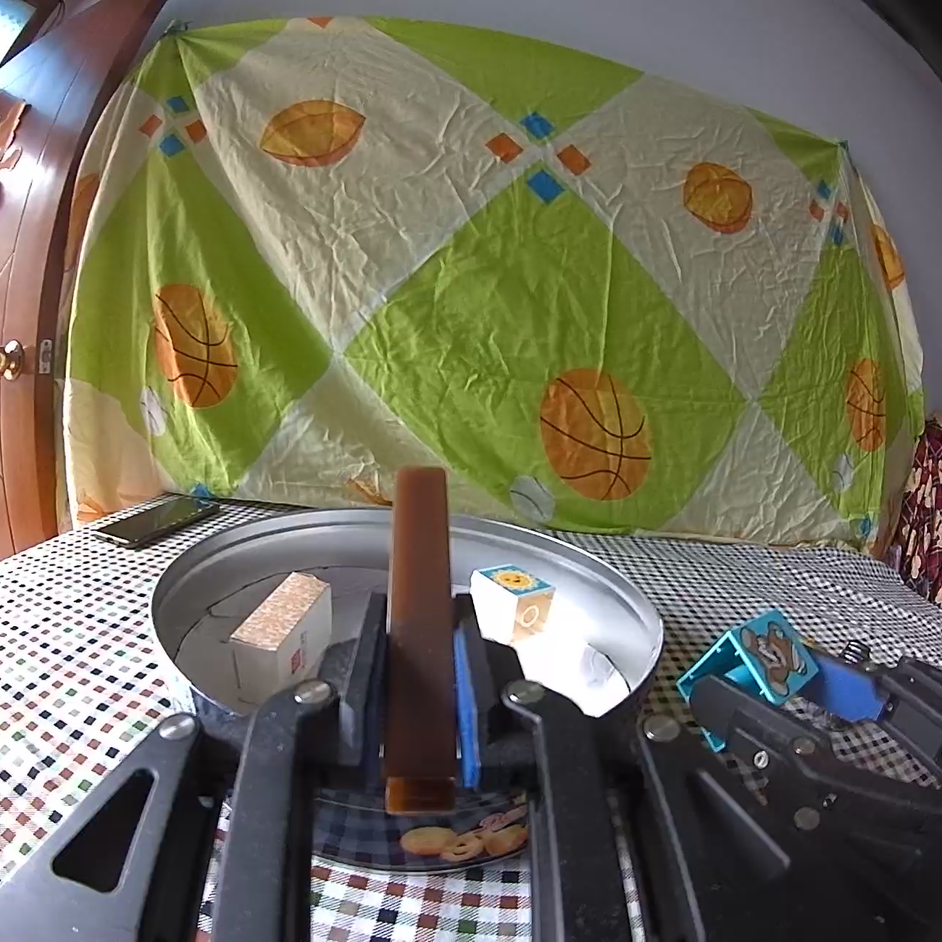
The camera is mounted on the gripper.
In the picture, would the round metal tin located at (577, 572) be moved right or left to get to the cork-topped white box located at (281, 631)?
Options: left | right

left

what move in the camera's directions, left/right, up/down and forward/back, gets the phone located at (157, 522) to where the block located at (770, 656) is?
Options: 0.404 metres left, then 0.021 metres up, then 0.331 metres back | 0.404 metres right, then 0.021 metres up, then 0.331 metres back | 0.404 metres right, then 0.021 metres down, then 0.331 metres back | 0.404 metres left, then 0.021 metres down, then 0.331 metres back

0.404 metres right, then 0.021 metres down, then 0.331 metres back

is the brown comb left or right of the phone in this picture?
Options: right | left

right

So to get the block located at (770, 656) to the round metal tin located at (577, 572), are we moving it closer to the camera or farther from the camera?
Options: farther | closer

farther

